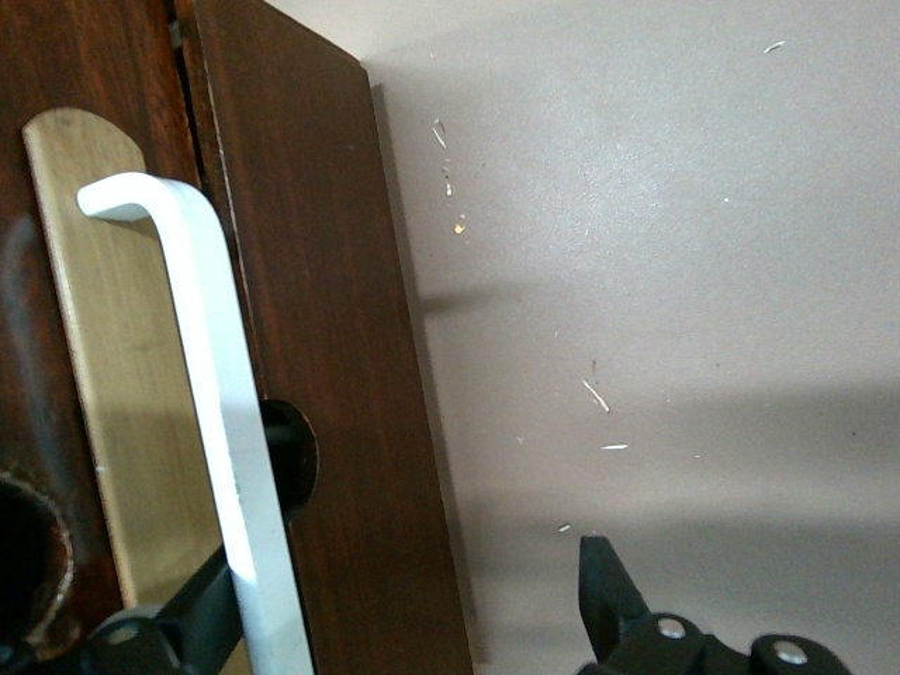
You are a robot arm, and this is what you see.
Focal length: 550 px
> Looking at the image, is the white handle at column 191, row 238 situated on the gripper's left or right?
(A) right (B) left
(B)
